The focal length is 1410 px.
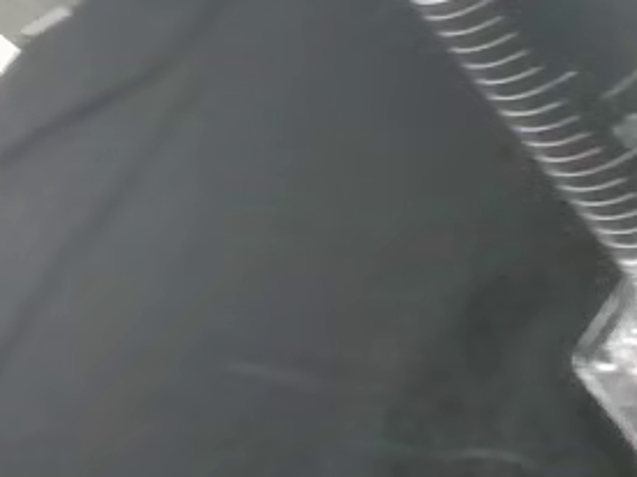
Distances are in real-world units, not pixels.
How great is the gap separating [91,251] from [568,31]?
0.291 metres

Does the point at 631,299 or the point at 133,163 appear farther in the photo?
the point at 133,163

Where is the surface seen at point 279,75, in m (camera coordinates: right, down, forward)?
(-0.012, -0.052, 0.450)

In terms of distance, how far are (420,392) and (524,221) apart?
0.143 feet

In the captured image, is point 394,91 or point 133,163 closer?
point 394,91

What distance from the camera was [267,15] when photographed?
1.669 ft

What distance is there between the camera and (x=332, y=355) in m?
0.291

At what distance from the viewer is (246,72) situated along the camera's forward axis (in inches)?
18.68

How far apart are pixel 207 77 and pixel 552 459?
30.9cm

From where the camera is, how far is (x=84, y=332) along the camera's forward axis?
15.65 inches

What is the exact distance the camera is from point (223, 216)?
15.44 inches

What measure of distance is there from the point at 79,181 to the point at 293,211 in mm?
172

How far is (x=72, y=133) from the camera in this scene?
56.9 centimetres

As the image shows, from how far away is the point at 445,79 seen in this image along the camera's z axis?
0.357 metres

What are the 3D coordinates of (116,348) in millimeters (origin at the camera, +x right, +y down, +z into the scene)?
(-53, 29, 373)

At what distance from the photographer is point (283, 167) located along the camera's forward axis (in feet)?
1.272

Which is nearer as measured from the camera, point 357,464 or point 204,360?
point 357,464

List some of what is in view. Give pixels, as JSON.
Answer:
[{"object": "glass cylinder", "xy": [559, 56]}]
